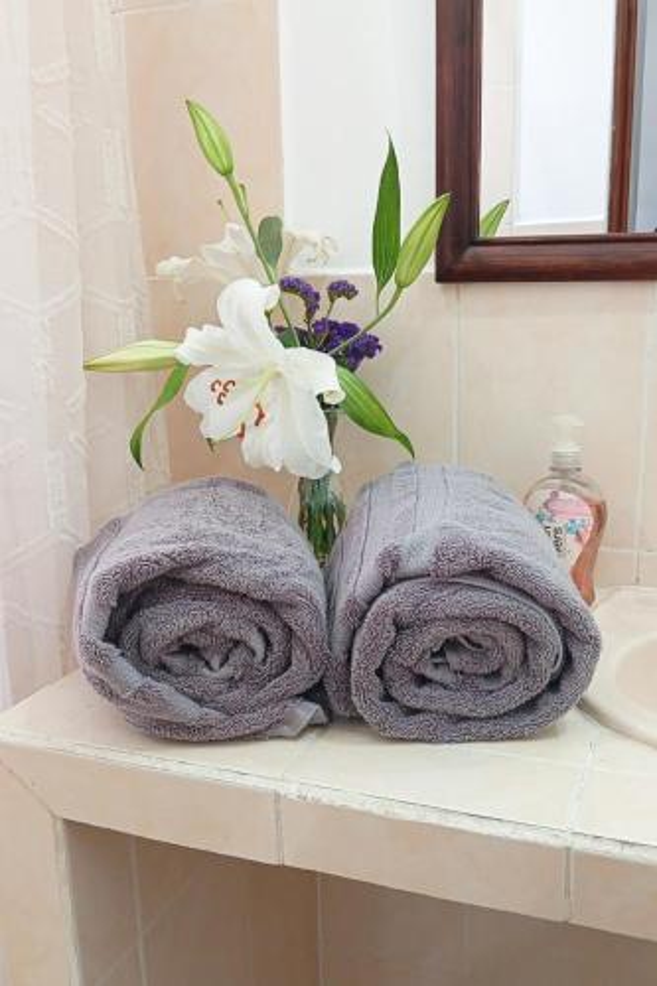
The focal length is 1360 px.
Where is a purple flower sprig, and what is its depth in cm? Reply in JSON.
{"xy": [330, 326], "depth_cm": 122.6}
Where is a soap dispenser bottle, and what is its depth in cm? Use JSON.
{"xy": [571, 507], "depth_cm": 121.9}
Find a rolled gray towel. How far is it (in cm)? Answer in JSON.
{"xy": [452, 612], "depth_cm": 98.8}
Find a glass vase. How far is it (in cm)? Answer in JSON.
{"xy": [322, 505], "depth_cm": 122.1}
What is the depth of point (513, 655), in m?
1.00
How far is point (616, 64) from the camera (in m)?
1.21
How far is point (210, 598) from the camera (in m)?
1.01
